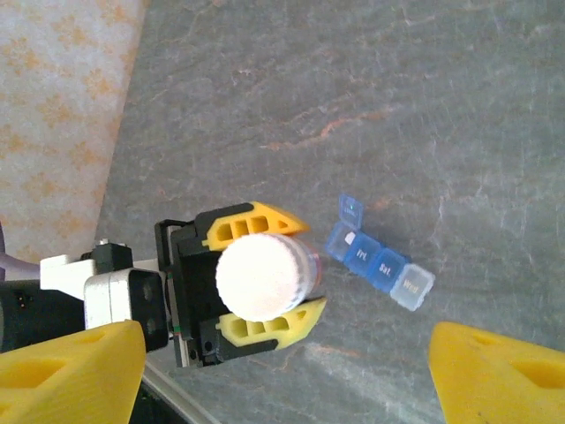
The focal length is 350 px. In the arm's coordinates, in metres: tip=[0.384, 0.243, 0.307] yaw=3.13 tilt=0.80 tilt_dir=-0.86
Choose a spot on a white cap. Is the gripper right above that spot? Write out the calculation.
White cap: pixel (263, 278)
Going straight down, the gripper lands at: (454, 272)
Gap right in the picture: about -0.045 m
Gap up in the picture: about 0.010 m
Picture right, in the arm's axes = (cos(yaw), sin(yaw)) = (cos(3.13), sin(3.13)) = (-1.000, 0.012)
Picture up, in the arm's axes = (-sin(yaw), cos(yaw)) = (-0.012, -1.000)
Move = gap right * picture right + gap up * picture up = -0.045 * (-1.000, 0.012) + 0.010 * (-0.012, -1.000) = (0.045, -0.011) m
Goal = tip + move = (0.384, 0.243) + (0.045, -0.011) = (0.429, 0.232) m
Distance to move = sqrt(0.045^2 + (-0.011)^2) = 0.046 m
Lined up (within 0.02 m)? 0.046 >= 0.02, so no
